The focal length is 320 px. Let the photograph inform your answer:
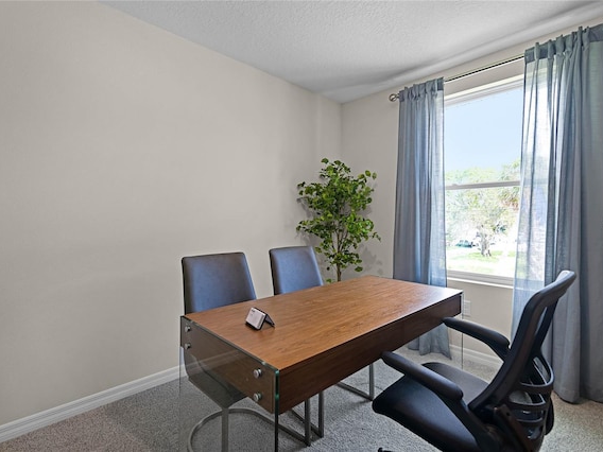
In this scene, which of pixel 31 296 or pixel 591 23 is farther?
pixel 591 23

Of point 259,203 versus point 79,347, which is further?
point 259,203

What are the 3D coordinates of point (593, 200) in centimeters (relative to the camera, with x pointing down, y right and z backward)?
(-17, 191, -210)

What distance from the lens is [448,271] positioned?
119 inches

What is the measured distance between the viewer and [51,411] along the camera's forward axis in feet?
6.28

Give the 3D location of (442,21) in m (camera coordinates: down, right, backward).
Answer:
(-1.43, 0.99, -2.26)

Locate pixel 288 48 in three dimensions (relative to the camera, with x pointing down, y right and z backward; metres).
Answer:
(-1.44, -0.11, -2.61)

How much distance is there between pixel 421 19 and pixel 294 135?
5.01 feet

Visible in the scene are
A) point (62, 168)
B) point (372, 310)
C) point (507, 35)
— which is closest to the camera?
point (372, 310)

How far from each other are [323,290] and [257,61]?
207cm

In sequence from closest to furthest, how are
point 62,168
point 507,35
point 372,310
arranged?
point 372,310, point 62,168, point 507,35

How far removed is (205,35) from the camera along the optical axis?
2432mm

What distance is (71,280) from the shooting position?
1.99 m

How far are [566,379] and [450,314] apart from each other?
3.36 ft

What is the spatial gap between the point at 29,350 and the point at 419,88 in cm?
355

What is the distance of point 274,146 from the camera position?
3.16 m

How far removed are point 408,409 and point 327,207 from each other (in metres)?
2.24

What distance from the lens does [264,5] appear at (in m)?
2.08

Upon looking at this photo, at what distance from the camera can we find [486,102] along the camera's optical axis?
285 cm

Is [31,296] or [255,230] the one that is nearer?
[31,296]

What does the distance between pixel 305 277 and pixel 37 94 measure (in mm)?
1975

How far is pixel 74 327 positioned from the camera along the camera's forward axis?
6.58ft

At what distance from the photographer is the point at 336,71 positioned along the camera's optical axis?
3.01 m
